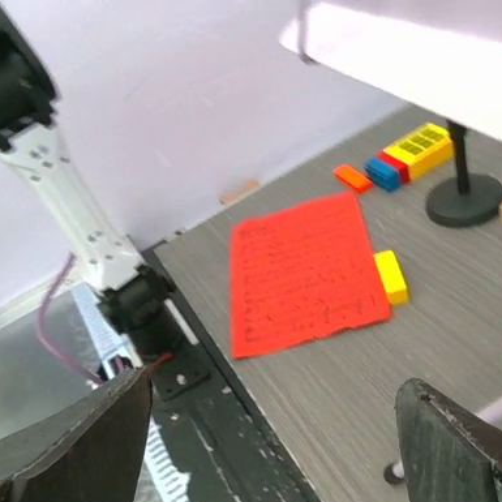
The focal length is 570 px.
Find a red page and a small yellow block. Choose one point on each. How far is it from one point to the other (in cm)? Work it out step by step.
Red page: at (308, 294), depth: about 76.7 cm
Small yellow block: at (395, 287), depth: about 69.8 cm
Gap in the image plane: about 10.5 cm
Depth gap = 76.7 - 69.8 = 6.9 cm
Straight-line distance = sqrt(gap in the image plane^2 + depth gap^2) = sqrt(10.5^2 + 6.9^2) = 12.6 cm
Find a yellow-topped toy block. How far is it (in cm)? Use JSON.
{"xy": [423, 150], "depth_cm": 87.3}
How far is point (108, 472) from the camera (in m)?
0.11
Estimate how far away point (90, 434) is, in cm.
10.2
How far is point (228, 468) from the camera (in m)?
0.62
